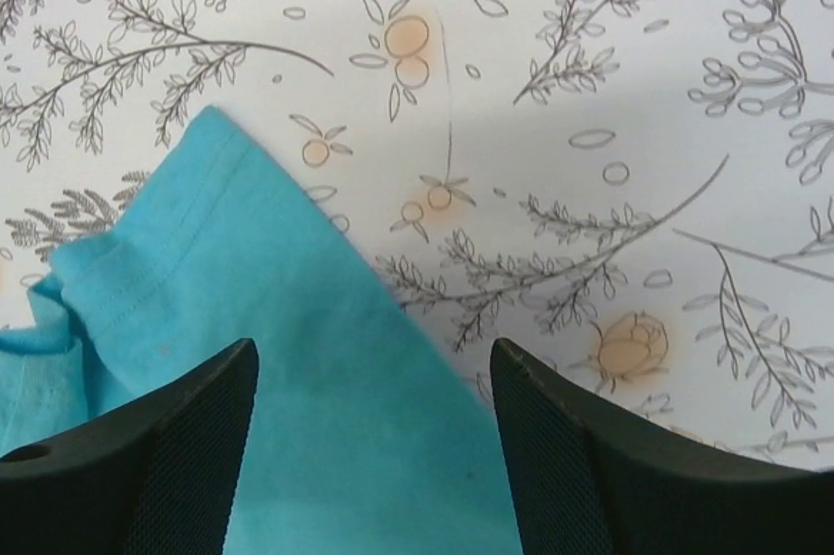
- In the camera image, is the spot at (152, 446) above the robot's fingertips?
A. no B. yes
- A.
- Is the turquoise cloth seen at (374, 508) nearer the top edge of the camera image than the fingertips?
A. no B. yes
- A.
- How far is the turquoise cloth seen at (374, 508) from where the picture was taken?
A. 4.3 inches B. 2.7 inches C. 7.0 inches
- C.
